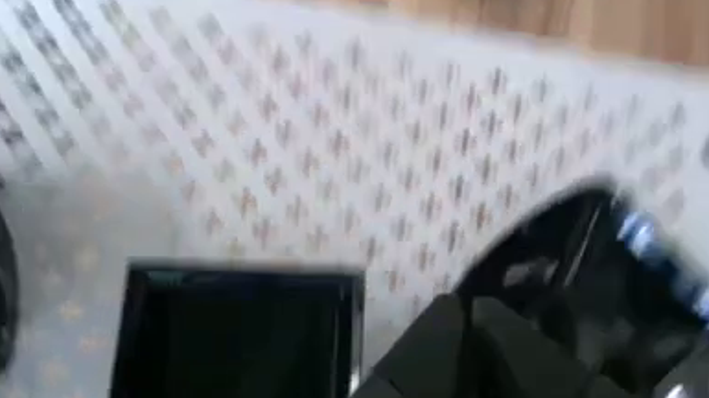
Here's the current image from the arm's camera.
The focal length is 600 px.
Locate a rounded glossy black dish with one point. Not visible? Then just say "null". (638, 312)
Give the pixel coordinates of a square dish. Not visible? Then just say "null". (236, 347)
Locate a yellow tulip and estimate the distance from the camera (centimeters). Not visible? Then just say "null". null
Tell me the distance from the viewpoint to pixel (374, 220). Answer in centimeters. The scene depth at pixel (374, 220) is 18.2 cm.
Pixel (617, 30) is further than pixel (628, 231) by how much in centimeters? Relative to the camera, pixel (617, 30) is deeper than pixel (628, 231) by 23.1 cm.
